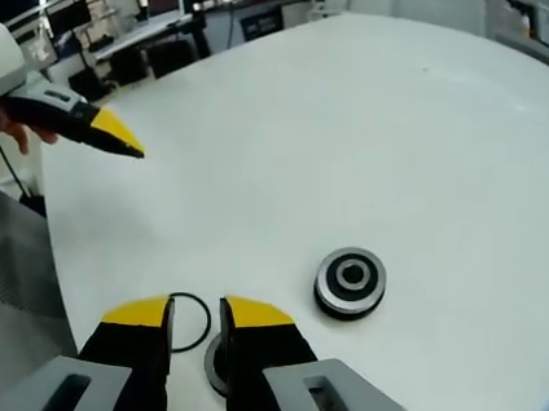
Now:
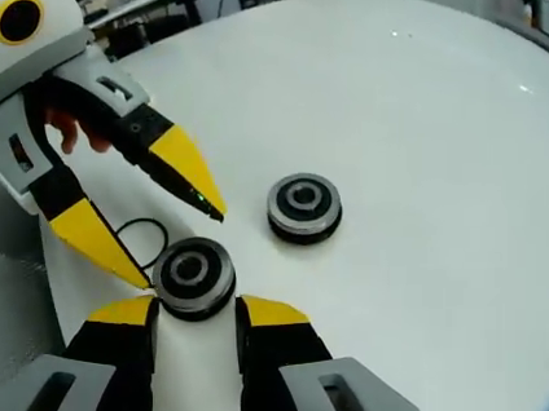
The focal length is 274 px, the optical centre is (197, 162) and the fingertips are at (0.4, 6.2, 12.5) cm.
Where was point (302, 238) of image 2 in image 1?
[349, 316]
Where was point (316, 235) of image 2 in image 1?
[362, 312]
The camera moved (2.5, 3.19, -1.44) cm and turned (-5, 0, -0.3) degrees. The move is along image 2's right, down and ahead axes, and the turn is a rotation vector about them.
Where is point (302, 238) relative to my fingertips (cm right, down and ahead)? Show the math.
Match in image 1: (349, 316)
Lens distortion: too large to triangulate
Depth by eye ≈ 13.5 cm
Right of the camera ≈ 5.6 cm
Down from the camera ≈ 4.1 cm
From the fingertips = (right, down, depth) − fingertips = (5.6, 4.1, 13.5) − (0.4, 6.2, 12.5) = (5.2, -2.1, 1.0) cm
Between the fingers? no
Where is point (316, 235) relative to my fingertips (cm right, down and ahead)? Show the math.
Match in image 1: (362, 312)
Lens distortion: too large to triangulate
Depth by eye ≈ 13.2 cm
Right of the camera ≈ 6.3 cm
Down from the camera ≈ 3.9 cm
From the fingertips = (right, down, depth) − fingertips = (6.3, 3.9, 13.2) − (0.4, 6.2, 12.5) = (5.9, -2.3, 0.7) cm
Between the fingers? no
